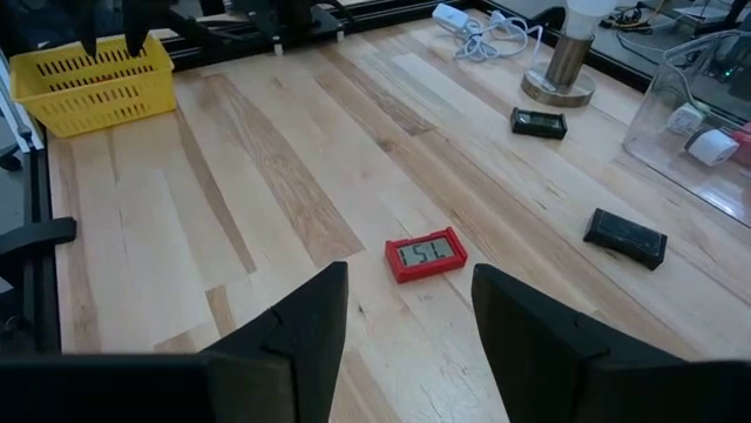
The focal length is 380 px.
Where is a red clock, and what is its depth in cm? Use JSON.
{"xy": [431, 254], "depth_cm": 31.8}
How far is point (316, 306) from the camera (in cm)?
7.7
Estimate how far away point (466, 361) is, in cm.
26.9
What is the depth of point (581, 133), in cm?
47.0
